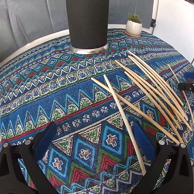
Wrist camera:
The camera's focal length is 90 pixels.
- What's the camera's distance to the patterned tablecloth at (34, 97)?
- Approximately 138mm
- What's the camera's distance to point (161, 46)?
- Approximately 327mm
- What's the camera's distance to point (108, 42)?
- Approximately 266mm
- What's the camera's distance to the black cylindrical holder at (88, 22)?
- Approximately 154mm
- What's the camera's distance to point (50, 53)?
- Approximately 222mm
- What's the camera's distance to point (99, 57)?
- Approximately 204mm
